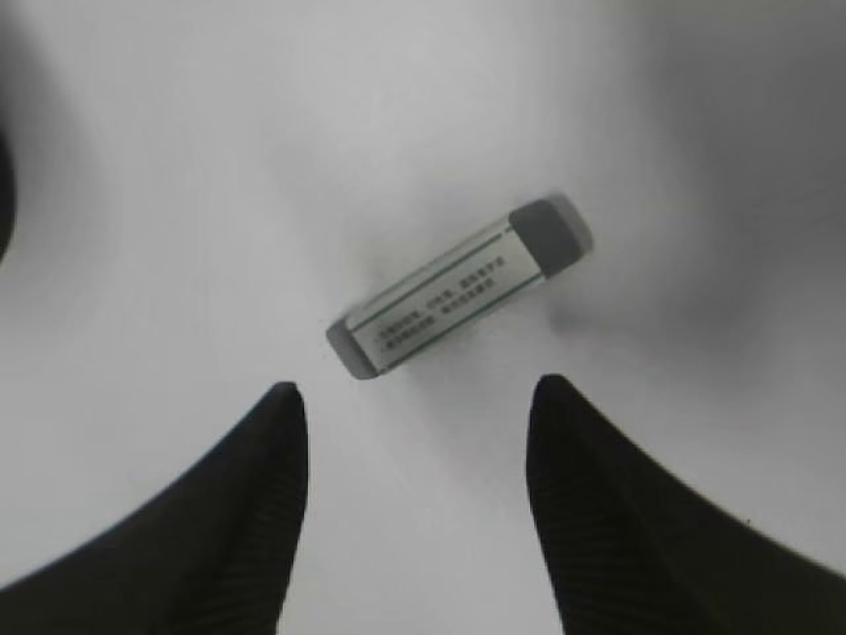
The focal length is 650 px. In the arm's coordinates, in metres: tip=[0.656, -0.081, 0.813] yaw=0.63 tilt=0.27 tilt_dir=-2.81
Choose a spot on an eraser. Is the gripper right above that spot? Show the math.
Eraser: at (460, 287)
Going straight down, the gripper lands at: (459, 342)
Error right in the picture ~ 0.002 m
Error up in the picture ~ 0.017 m
Picture right, in the arm's axes = (cos(yaw), sin(yaw)) = (cos(0.63), sin(0.63)) = (0.808, 0.589)
Picture up, in the arm's axes = (-sin(yaw), cos(yaw)) = (-0.589, 0.808)
Move = error right * picture right + error up * picture up = 0.002 * (0.808, 0.589) + 0.017 * (-0.589, 0.808) = (-0.008, 0.015) m
New position = tip + move = (0.656, -0.081) + (-0.008, 0.015) = (0.648, -0.066) m
Distance to move = sqrt((-0.008)**2 + 0.015**2) = 0.017 m
Lined up (within 0.02 m)? 0.017 < 0.02, so yes
